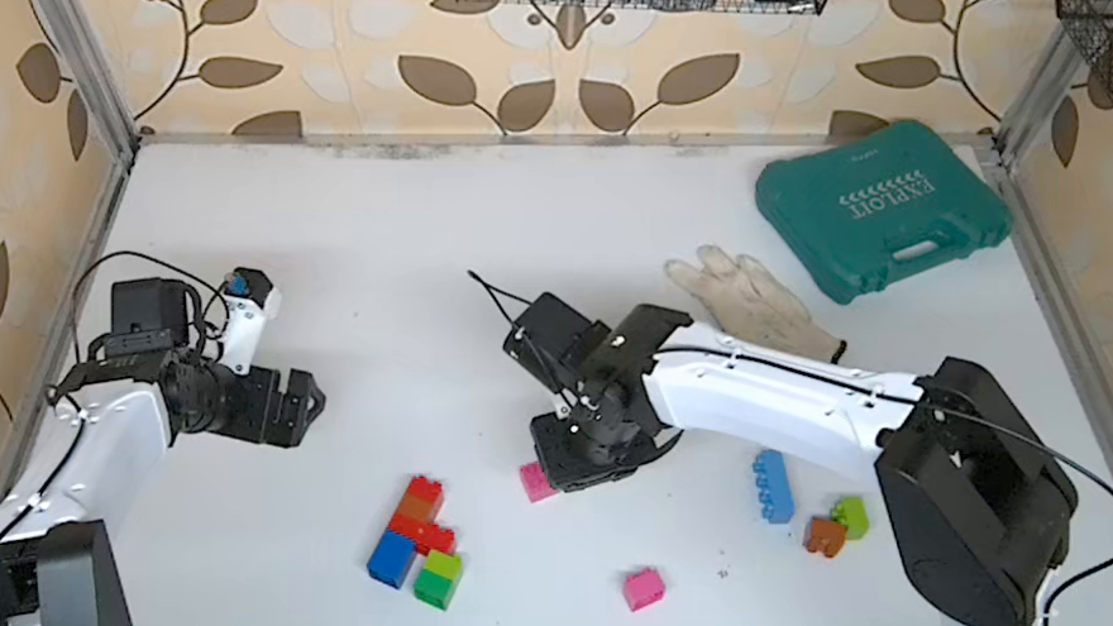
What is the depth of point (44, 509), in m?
0.487
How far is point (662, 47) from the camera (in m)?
1.143
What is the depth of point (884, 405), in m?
0.531
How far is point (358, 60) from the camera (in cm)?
116.6
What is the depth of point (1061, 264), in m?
1.163
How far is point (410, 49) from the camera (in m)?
1.164
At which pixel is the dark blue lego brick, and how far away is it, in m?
(392, 559), 0.879 m
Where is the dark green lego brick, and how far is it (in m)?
(433, 588), 0.845 m
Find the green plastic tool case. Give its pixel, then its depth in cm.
(861, 208), 109.0 cm
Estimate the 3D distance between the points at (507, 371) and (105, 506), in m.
0.338
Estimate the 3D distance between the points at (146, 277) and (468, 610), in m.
0.423
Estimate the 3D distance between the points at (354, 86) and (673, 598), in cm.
71.9
